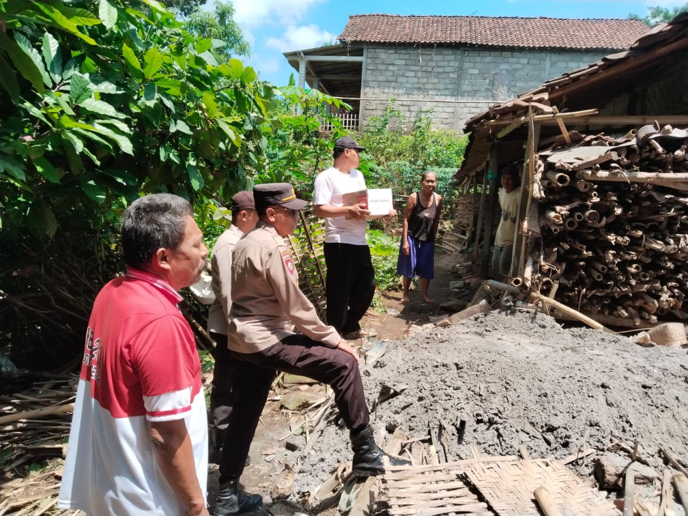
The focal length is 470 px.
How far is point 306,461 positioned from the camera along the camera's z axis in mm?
3381

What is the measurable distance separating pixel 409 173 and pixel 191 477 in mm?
15416

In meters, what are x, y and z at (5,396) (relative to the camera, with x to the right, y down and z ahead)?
(-2.84, 1.16, 3.96)

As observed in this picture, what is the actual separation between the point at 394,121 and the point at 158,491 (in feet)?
61.9

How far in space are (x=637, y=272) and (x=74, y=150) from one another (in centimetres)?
505

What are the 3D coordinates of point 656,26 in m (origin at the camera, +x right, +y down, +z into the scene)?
(3.41, -2.53, 5.16)

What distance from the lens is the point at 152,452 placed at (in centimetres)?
150

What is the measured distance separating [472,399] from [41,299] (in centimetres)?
412

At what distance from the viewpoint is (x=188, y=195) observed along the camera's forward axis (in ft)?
10.4

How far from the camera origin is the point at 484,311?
218 inches

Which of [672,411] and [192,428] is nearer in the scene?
[192,428]

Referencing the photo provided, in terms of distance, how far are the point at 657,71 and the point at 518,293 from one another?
3846 millimetres

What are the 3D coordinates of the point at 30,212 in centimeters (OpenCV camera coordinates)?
(-178, -26, 268)

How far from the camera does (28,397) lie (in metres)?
3.95

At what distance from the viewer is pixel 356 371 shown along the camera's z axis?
268 cm

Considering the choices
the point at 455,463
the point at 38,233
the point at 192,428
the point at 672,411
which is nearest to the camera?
the point at 192,428

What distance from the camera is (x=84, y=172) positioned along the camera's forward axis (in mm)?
2578

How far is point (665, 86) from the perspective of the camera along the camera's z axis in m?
6.22

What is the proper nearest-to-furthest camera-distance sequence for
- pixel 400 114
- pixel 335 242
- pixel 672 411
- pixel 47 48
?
1. pixel 47 48
2. pixel 672 411
3. pixel 335 242
4. pixel 400 114

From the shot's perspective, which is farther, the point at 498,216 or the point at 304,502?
the point at 498,216

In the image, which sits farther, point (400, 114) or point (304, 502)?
point (400, 114)

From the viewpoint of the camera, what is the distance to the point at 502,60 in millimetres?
18641

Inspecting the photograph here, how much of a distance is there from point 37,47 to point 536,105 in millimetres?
4519
